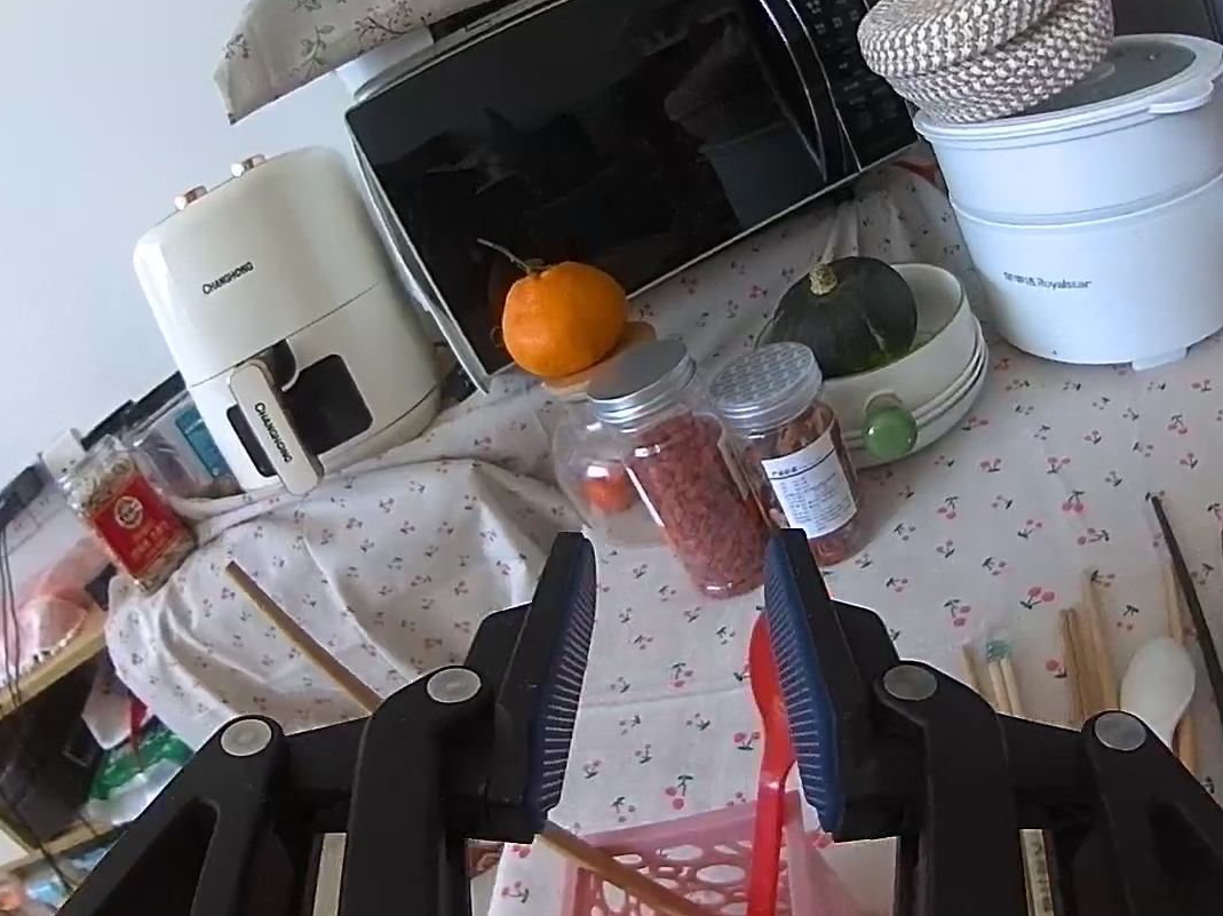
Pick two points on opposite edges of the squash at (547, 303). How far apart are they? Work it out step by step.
Physical size ≈ 7.1 cm
Opposite edges: (532, 373), (557, 264)
Apparent size = √((557 − 532)² + (373 − 264)²) = 112 px
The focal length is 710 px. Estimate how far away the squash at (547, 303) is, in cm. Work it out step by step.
Distance = focal length × physical size / apparent size = 710 × 7.1 / 112 = 45.0 cm
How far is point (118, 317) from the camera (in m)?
0.695
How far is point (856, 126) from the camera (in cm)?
58.5
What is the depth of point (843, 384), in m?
0.400
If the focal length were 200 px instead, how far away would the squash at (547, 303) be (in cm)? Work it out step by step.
Distance = focal length × physical size / apparent size = 200 × 7.1 / 112 = 12.7 cm
